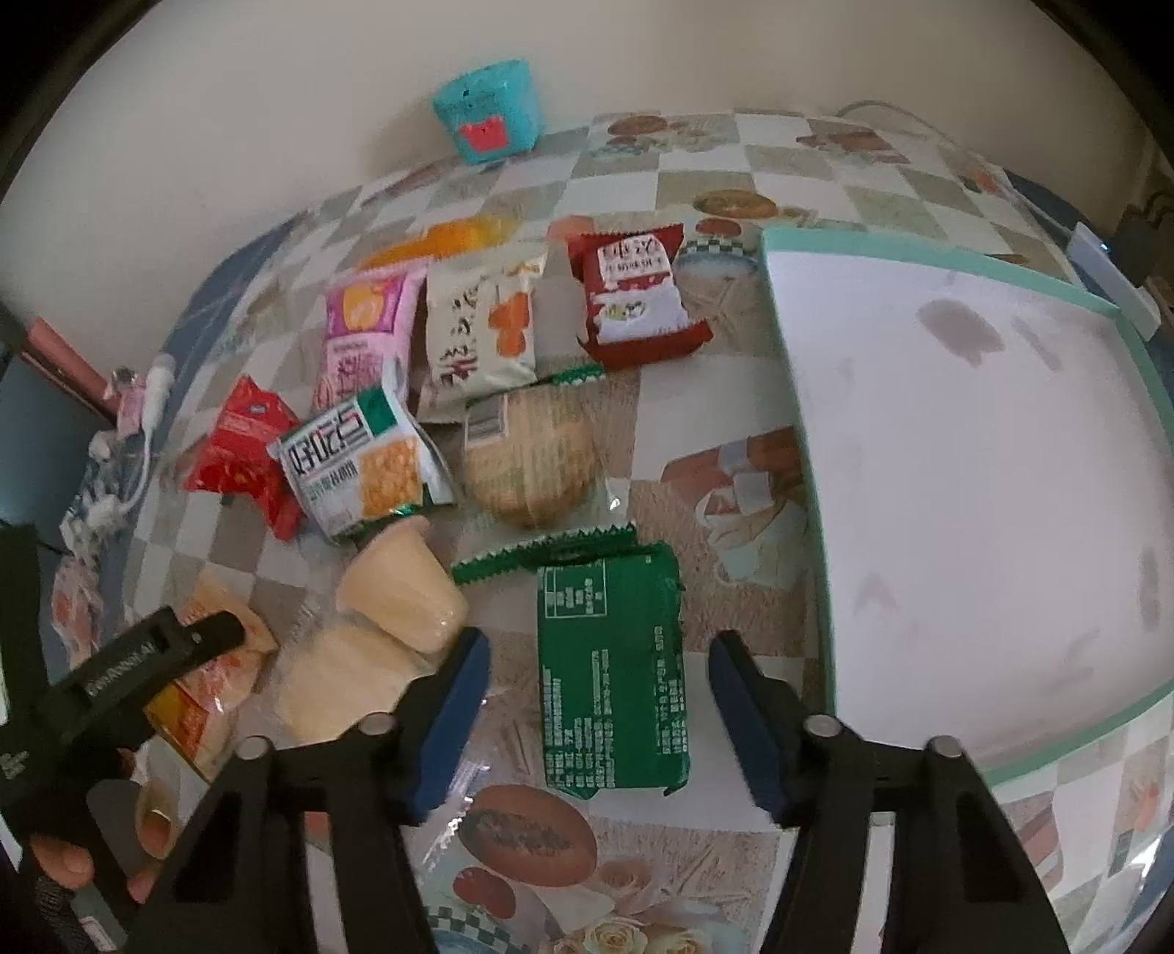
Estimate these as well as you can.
Input: Give the 3D coordinates of the green packet relative to the camera origin, in mm, with the axis convention x right, y down, z forward.
Output: [4, 42, 122]
Input: Determine the vector, in mm, from the camera's origin to the jelly cups, with components along x right, y down, z forward.
Output: [-65, 26, 139]
